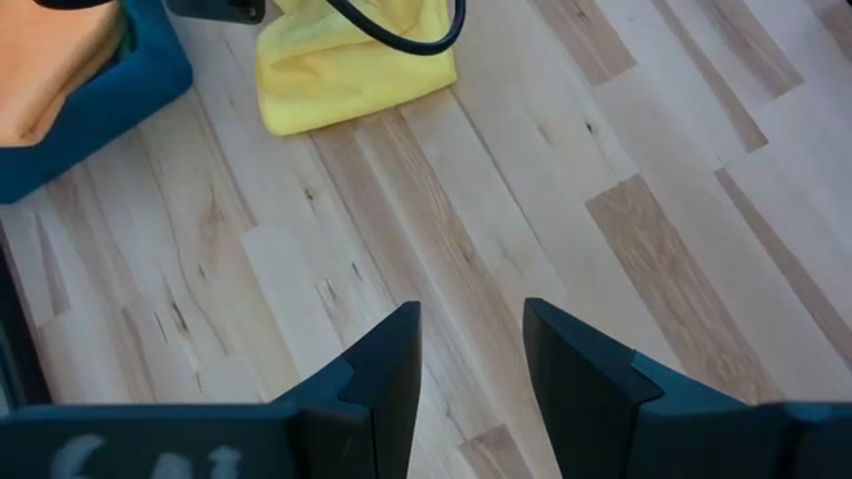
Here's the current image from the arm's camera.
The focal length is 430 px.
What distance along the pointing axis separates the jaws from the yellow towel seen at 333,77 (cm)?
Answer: The yellow towel seen at 333,77 lies ahead of the gripper tips, along the gripper axis, by 27.8 cm.
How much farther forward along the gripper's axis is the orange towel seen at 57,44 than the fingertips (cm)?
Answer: The fingertips would come level with the orange towel seen at 57,44 after a forward move of 28.2 cm.
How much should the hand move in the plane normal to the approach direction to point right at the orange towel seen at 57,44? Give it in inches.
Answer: The alignment correction needed for the orange towel seen at 57,44 in the end effector's frame is 12.3 in to the left and 3.5 in up.
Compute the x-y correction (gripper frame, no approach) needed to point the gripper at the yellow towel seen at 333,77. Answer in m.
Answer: To center the yellow towel seen at 333,77 on the tool axis, the gripper moves 0.090 m to the left and 0.063 m up.
